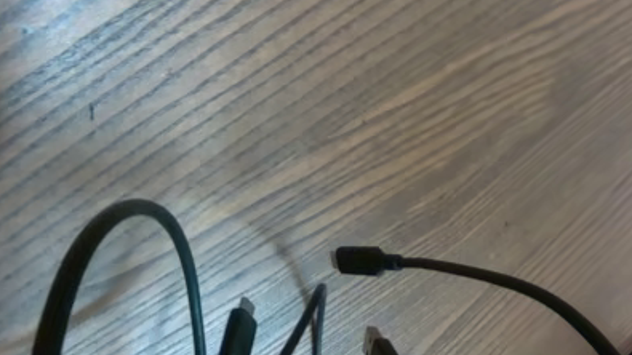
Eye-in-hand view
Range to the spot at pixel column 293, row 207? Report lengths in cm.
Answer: 27.2
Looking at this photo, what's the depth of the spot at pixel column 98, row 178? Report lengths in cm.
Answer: 21.9
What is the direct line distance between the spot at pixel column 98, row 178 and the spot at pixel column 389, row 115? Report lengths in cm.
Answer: 15.5
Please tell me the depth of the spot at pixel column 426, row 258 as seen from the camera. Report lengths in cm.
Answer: 33.1
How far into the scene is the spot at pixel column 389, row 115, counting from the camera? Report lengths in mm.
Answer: 291
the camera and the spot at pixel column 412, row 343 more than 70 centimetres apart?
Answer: no
